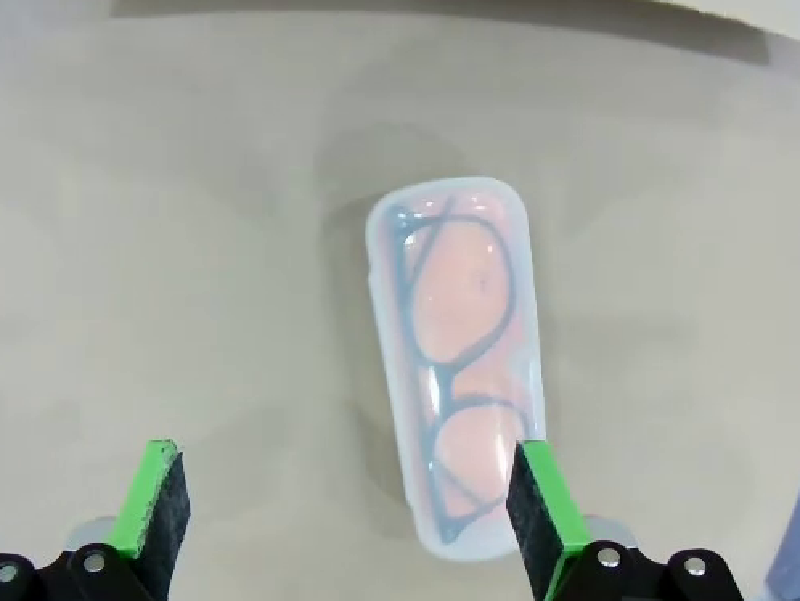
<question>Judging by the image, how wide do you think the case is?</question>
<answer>2.7 inches</answer>
